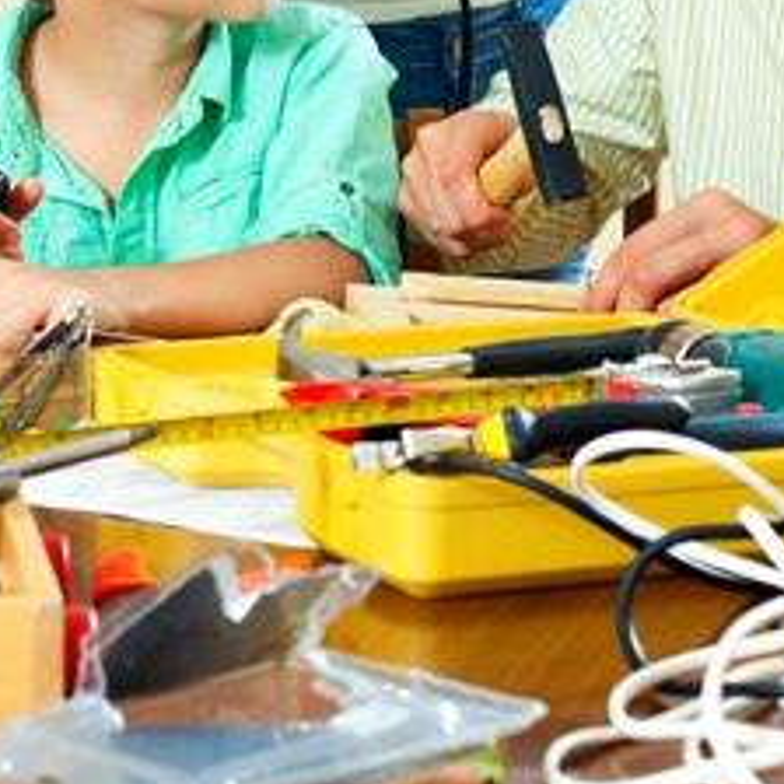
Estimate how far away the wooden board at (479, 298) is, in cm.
161.0
